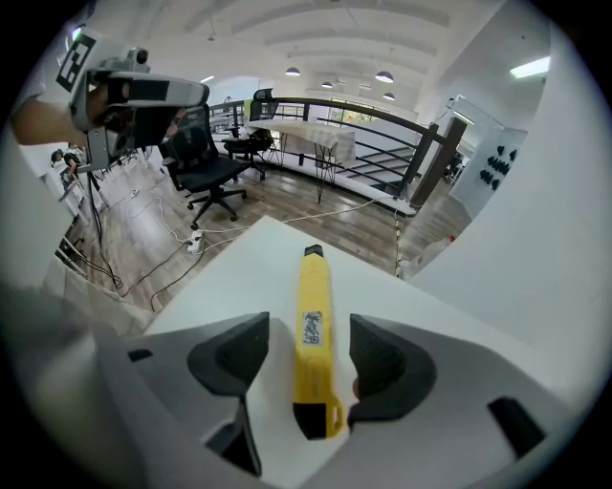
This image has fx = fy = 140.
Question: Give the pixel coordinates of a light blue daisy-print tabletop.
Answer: Not found.

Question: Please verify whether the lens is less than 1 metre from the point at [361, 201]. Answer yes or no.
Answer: No.

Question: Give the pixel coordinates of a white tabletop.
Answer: [250, 262]

